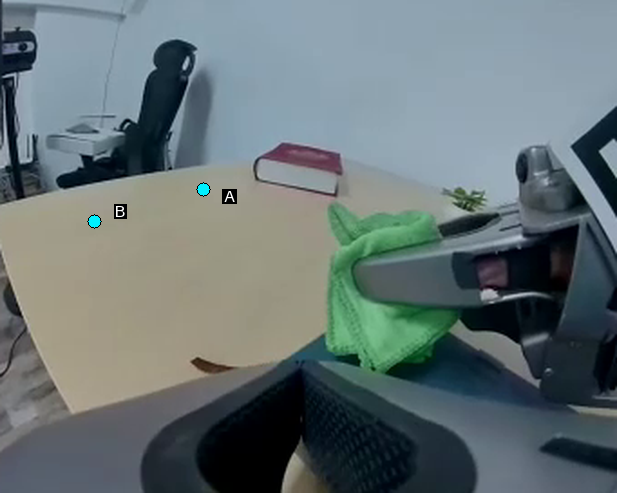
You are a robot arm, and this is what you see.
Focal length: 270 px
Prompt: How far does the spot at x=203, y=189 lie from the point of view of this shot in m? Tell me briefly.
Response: 0.449 metres.

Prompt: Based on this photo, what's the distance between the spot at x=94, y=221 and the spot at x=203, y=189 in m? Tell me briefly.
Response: 0.196 metres or so.

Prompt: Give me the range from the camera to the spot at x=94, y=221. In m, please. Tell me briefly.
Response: I'd estimate 0.285 metres.

